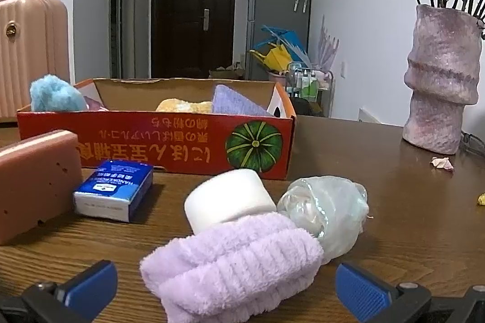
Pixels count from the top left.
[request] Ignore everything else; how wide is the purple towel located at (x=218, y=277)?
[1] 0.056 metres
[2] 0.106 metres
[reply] 1
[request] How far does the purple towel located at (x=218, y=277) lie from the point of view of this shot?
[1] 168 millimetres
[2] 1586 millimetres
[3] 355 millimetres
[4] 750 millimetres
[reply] 1
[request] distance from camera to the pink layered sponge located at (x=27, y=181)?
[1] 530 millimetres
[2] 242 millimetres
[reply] 2
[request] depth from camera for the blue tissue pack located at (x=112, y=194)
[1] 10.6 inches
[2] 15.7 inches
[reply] 1
